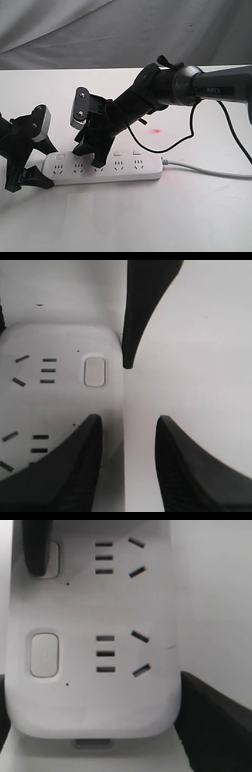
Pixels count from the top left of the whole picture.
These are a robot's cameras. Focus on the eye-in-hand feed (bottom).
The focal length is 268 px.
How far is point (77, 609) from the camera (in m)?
0.113
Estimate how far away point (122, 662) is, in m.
0.107
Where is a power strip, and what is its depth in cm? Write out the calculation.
Location: (91, 616)
Endpoints: (8, 625), (176, 625)
Size in pixels = 176 - 8 = 168 px
Physical size ~ 7.0 cm
Distance = focal length * physical size / size in pixels = 268 * 7.0 / 168 = 11.2 cm
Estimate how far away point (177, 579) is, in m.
0.147
